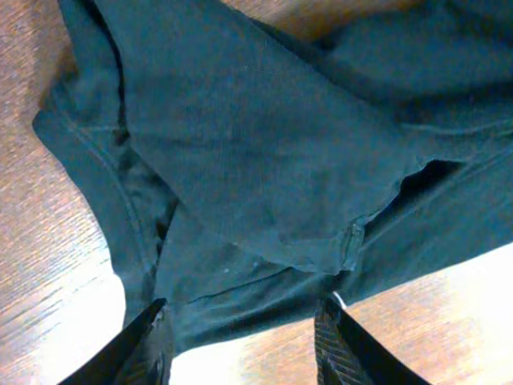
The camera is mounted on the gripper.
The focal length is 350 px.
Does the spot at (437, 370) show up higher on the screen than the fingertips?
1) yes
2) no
2
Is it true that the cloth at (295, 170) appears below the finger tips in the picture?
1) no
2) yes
1
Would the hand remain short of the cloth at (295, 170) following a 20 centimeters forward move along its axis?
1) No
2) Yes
1
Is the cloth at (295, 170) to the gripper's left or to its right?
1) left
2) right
2
